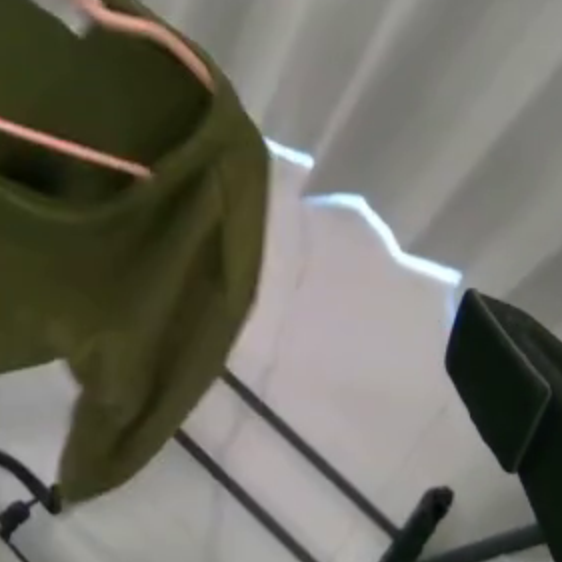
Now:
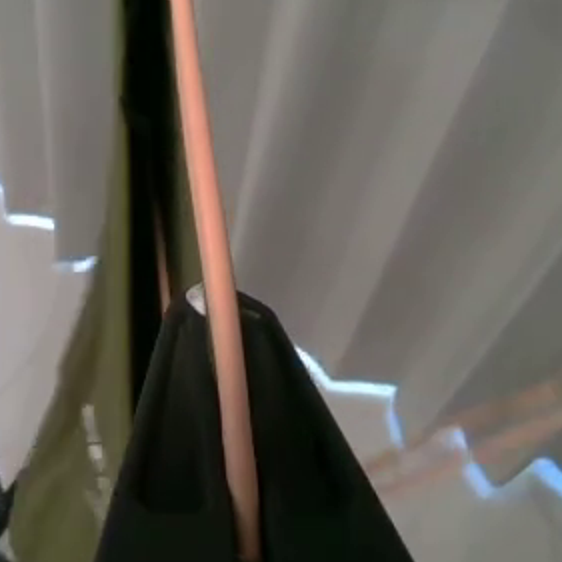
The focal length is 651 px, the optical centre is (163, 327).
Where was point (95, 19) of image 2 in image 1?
out of view
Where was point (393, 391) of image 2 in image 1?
[459, 275]
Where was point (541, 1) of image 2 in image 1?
out of view
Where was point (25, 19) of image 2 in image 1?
out of view
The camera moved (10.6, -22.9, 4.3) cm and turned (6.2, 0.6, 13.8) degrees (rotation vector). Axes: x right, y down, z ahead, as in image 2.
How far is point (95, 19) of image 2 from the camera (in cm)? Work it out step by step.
Match in image 1: out of view, so can't triangulate
Depth ≈ 105.3 cm
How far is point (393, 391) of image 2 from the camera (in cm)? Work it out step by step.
Match in image 1: (459, 275)
Lens distortion: small
With the camera's turn undone = (459, 275) rotated by (-6.2, -0.6, -13.8) degrees = (436, 278)
Shift in y = 278 - 391 = -113 px
Pixels from centre = 278 - 327 = -49 px
Depth = (focal length · move down - pixels from centre · move ahead) / shift = (651 · (-22.9) - (-49) · 4.3) / (-113) = (-14907.9 - (-210.7)) / (-113) = -14697.2 / (-113) = 130.1 cm
